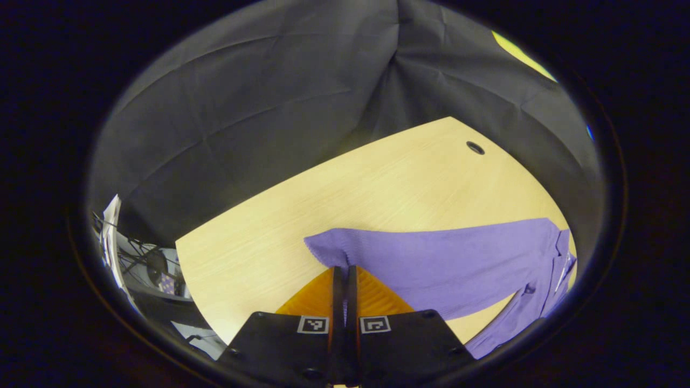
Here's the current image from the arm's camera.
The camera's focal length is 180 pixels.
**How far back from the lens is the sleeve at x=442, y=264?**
16.0 cm.

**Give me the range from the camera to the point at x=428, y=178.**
27.6 cm.

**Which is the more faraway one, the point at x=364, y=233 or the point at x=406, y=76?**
The point at x=406, y=76.

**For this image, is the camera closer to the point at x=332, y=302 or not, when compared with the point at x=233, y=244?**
Yes.

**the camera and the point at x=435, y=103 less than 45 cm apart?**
No.

